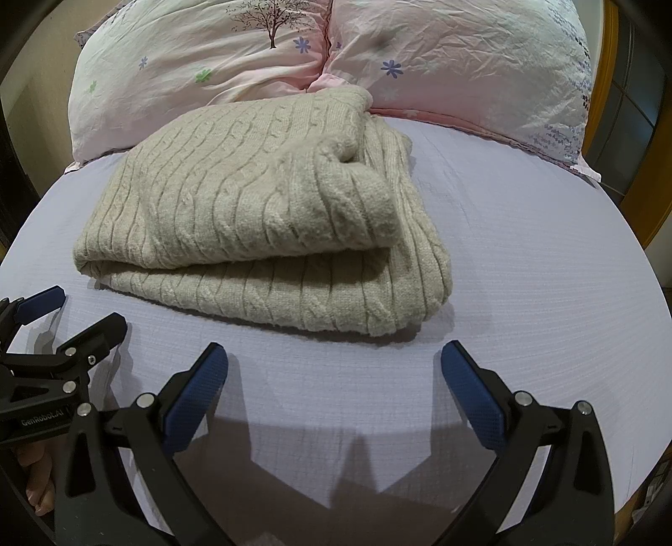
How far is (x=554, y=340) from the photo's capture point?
111 millimetres

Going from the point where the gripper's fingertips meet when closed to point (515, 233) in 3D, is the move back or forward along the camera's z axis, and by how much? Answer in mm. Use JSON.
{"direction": "forward", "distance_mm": 37}

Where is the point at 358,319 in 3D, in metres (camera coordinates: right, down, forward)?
(0.008, 0.017, 0.101)

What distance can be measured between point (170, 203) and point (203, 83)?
263 millimetres

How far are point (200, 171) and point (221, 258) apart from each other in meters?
0.049

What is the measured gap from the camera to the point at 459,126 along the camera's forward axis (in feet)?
0.899

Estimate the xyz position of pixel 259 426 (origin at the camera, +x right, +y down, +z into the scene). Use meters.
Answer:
(-0.032, 0.063, 0.092)

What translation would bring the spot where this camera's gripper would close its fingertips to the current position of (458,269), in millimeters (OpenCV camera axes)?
(72, -41, 14)

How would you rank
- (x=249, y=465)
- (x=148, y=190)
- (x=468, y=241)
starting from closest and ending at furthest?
(x=249, y=465), (x=148, y=190), (x=468, y=241)

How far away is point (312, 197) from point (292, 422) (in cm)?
8.9

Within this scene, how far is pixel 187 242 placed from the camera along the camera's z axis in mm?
103

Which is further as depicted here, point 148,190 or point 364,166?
point 148,190

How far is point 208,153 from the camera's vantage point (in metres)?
0.125

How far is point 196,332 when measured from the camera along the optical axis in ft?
0.390

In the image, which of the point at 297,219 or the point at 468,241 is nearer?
the point at 297,219

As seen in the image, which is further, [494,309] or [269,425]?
[494,309]

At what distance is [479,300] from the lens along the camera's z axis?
130 millimetres

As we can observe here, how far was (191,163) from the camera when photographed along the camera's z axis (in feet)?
0.384

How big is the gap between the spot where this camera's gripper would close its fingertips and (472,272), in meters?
0.092

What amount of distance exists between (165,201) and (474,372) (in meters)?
0.155

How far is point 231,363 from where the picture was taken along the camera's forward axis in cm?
11.0

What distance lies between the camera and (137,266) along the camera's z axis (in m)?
0.125

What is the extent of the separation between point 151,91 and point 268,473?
16.81 inches

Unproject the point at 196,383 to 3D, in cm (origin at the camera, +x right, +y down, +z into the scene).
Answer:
(-5.0, 3.8, 7.7)

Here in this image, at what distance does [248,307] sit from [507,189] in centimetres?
24.8

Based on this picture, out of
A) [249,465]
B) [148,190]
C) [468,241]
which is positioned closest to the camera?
[249,465]

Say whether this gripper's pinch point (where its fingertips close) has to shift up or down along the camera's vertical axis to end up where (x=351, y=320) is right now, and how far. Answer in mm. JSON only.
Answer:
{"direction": "up", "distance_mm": 19}
